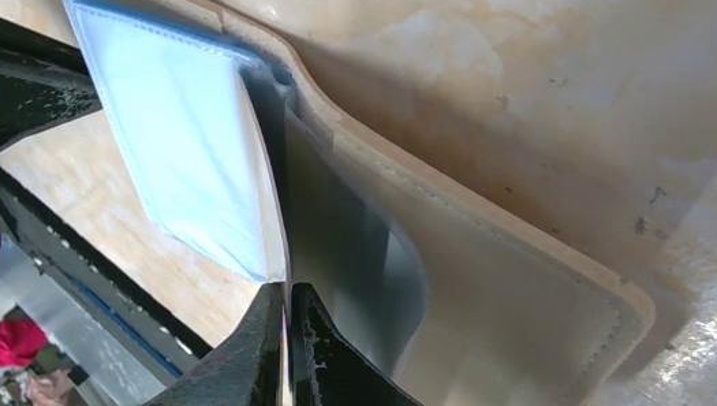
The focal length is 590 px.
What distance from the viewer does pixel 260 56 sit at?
12.9 centimetres

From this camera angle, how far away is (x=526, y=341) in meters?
0.125

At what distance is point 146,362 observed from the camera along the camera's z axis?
1.466ft

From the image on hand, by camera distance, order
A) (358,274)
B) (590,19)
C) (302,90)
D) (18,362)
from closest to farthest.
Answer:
(590,19) < (302,90) < (358,274) < (18,362)

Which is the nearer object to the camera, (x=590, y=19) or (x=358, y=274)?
(x=590, y=19)

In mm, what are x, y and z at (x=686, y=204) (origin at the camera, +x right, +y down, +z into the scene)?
(47, 0, 89)

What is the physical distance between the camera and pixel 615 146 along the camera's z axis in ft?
0.298

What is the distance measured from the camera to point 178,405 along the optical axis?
74mm

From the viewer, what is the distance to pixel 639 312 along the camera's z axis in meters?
0.103

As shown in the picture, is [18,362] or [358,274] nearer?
[358,274]

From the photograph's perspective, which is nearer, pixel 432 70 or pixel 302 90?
pixel 432 70

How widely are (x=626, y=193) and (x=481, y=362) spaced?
62 mm

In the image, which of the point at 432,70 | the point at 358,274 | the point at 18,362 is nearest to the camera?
the point at 432,70

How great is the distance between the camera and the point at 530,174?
10.4 centimetres

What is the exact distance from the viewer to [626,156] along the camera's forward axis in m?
0.091

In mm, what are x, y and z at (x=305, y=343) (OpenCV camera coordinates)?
(-9, 25, 102)

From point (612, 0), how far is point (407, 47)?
35mm

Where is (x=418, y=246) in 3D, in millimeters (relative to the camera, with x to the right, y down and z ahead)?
(13, 9, 129)

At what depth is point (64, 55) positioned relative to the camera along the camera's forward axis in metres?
0.167

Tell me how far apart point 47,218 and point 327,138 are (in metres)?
0.354

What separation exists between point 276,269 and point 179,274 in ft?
0.371

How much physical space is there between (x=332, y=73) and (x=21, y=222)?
43.2 cm
